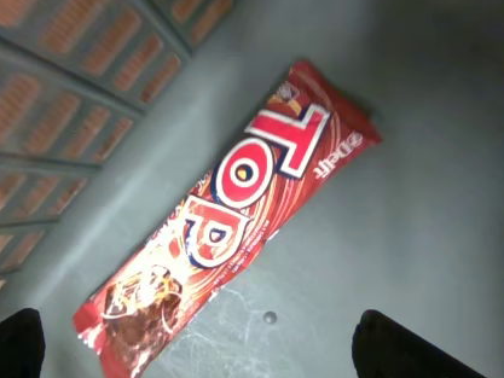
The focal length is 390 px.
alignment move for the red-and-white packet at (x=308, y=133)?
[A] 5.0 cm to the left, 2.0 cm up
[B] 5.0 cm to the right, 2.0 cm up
[B] 5.0 cm to the right, 2.0 cm up
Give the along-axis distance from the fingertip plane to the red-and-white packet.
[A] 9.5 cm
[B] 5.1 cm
[A] 9.5 cm
